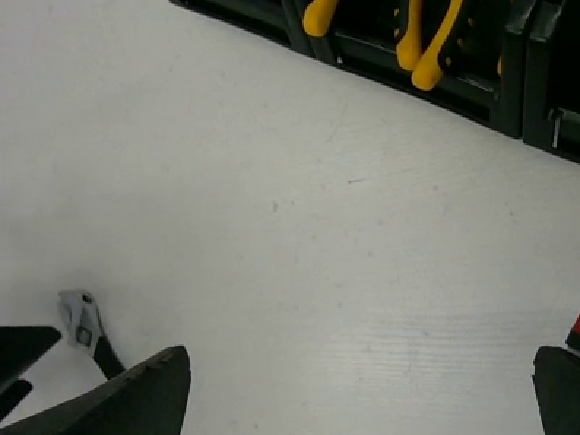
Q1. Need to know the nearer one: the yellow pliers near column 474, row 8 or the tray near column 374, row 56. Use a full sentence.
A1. Comparing how far the yellow pliers near column 474, row 8 and the tray near column 374, row 56 are from the camera, the nearer is the yellow pliers.

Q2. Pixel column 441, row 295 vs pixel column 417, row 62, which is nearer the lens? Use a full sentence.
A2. The nearer to the camera, of pixel column 441, row 295 and pixel column 417, row 62, is pixel column 417, row 62.

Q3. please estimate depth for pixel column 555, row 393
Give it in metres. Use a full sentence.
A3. Looking through the camera, pixel column 555, row 393 is about 0.123 m away.

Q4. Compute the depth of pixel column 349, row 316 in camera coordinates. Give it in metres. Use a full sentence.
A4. The z-distance from the camera to pixel column 349, row 316 is 0.349 m.

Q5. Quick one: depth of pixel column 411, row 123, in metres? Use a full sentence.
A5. In camera coordinates, pixel column 411, row 123 has a depth of 0.315 m.

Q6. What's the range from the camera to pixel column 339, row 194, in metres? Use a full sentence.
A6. The camera sees pixel column 339, row 194 at a depth of 0.347 m.

